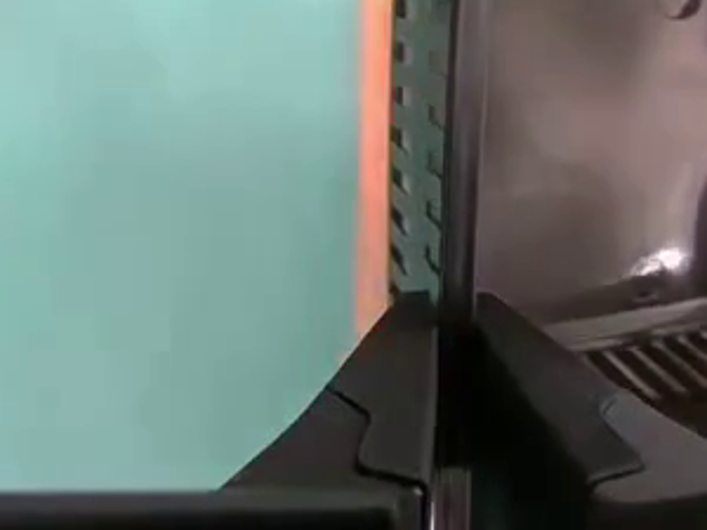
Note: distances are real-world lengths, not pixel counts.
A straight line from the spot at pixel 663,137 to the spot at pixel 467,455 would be 88 millimetres long.
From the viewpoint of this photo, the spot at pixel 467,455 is 98 millimetres away.
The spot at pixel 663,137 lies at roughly 152 millimetres from the camera.
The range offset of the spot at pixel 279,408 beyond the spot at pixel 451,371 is 304 millimetres.
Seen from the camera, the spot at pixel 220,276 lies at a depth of 420 millimetres.
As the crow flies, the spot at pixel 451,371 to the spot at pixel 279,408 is 314 millimetres.
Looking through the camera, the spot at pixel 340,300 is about 431 millimetres away.
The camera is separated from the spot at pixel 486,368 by 87 millimetres.
